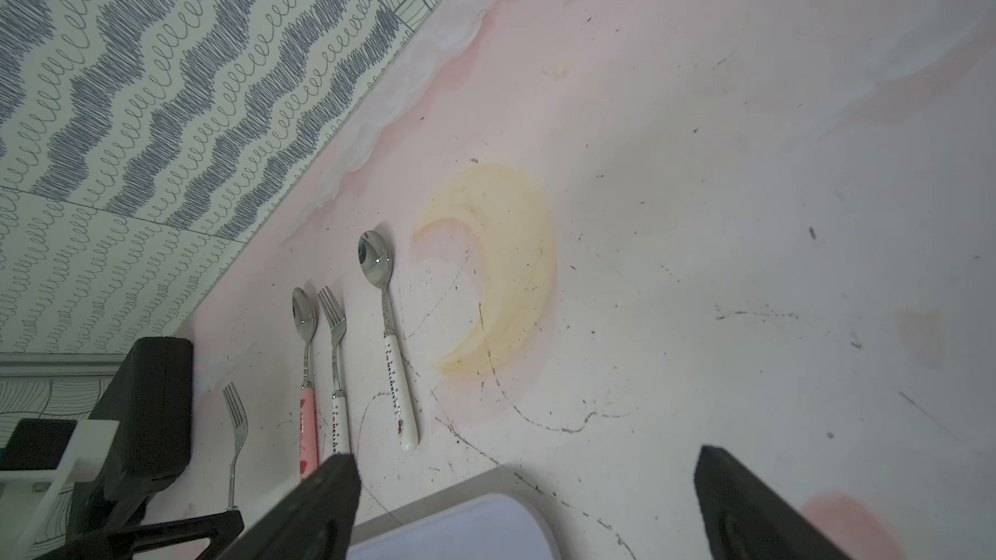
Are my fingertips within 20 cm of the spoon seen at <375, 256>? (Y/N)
N
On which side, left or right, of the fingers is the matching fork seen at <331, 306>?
Left, judging by the image.
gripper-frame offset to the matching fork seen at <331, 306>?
Move 19.4 cm left, 11.6 cm down and 24.8 cm forward.
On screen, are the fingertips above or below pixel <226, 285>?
In the frame, the fingertips are below pixel <226, 285>.
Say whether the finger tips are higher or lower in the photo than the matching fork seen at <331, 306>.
In the photo, the finger tips appear lower than the matching fork seen at <331, 306>.
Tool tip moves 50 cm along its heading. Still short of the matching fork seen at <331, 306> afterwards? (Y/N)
N
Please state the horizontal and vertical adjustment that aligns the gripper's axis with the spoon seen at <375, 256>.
Aligning the claw with the spoon seen at <375, 256> in the gripper frame takes 13.2 cm left and 5.4 cm down.
